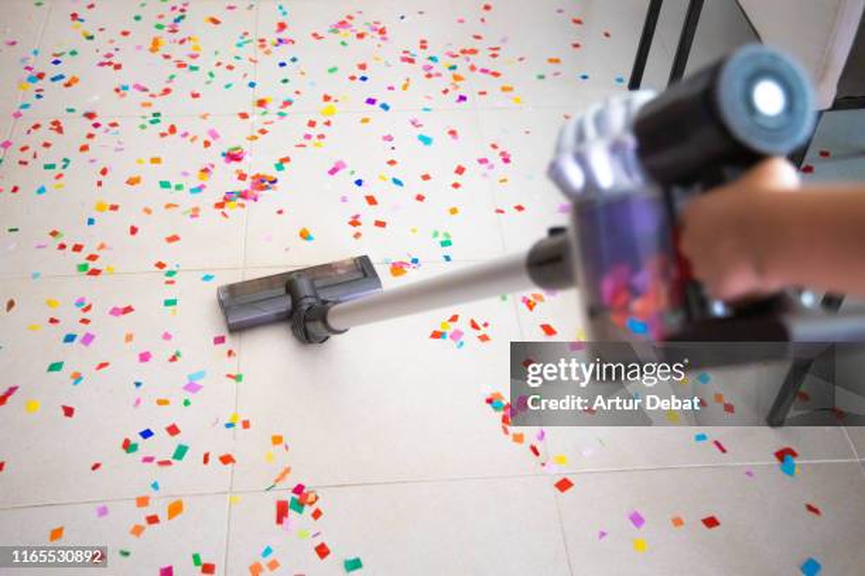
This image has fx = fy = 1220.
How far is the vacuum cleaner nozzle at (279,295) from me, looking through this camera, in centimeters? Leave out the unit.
192.4
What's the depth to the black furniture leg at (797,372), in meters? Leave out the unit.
1.760
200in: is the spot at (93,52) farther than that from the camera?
no
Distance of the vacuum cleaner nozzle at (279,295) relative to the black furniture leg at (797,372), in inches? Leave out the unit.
31.2
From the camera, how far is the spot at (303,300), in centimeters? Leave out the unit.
188.0
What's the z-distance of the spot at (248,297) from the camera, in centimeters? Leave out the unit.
192.3
